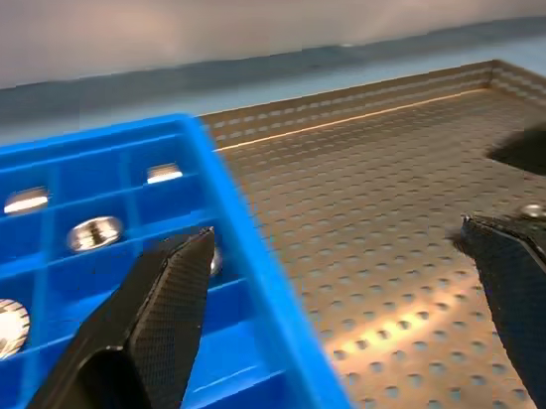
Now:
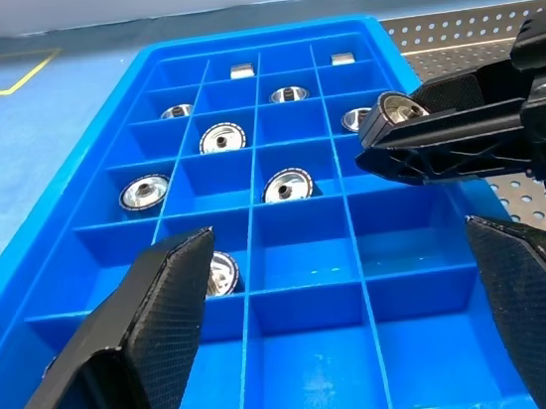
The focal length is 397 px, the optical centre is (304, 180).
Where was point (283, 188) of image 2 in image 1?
hidden
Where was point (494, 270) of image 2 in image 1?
on the gripper
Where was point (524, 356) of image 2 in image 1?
on the gripper
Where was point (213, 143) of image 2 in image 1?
out of view
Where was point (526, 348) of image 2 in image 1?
on the gripper
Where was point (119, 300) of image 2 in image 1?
on the gripper
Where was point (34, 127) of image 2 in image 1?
out of view
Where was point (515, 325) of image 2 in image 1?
on the gripper
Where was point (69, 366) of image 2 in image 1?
on the gripper
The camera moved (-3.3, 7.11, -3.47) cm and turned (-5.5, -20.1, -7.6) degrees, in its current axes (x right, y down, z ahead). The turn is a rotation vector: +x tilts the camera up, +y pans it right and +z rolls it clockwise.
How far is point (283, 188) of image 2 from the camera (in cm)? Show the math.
Match in image 1: hidden, so can't triangulate
Estimated depth: about 27.0 cm
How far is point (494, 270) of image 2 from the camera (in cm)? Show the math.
Match in image 1: it moves with the camera, so can't triangulate
Estimated depth: about 9.0 cm
